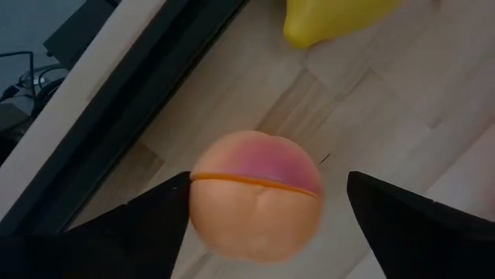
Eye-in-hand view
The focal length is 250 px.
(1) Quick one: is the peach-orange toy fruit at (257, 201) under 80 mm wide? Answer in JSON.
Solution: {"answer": true}
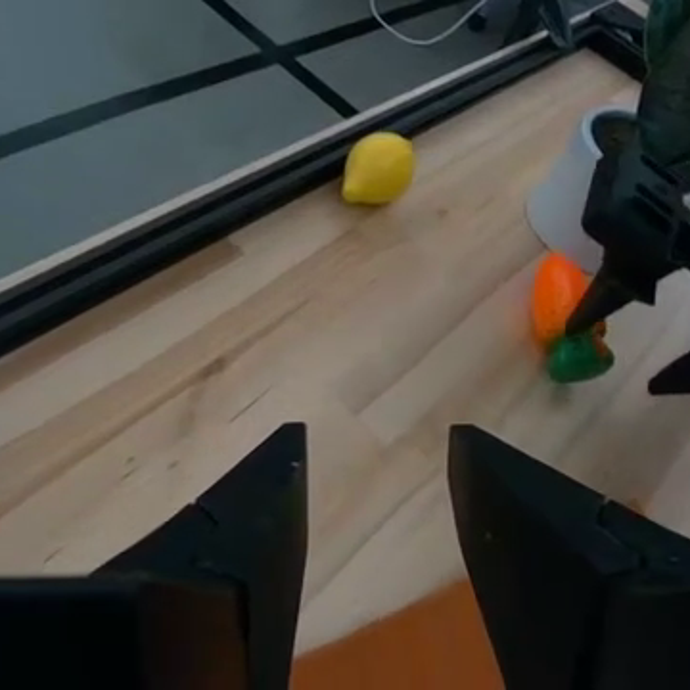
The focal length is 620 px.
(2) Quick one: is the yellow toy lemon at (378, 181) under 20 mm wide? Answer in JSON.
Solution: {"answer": false}
